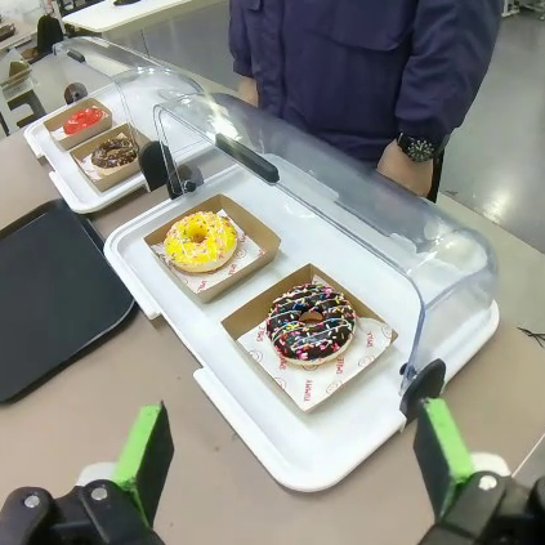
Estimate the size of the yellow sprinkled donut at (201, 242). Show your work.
Physical size: about 8.7 cm
Edges: (169, 259), (233, 226)
Apparent size = sqrt((233 - 169)^2 + (259 - 226)^2) = 72 px
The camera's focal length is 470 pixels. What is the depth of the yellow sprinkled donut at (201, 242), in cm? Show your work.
Distance from the camera = focal length * physical size / apparent size = 470 * 8.7 / 72 = 56.8 cm
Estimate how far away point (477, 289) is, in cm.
36.3
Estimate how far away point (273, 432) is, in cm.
41.9
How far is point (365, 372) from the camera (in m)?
0.440
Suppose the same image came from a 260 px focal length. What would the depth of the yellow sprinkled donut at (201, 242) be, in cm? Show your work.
Distance from the camera = focal length * physical size / apparent size = 260 * 8.7 / 72 = 31.4 cm
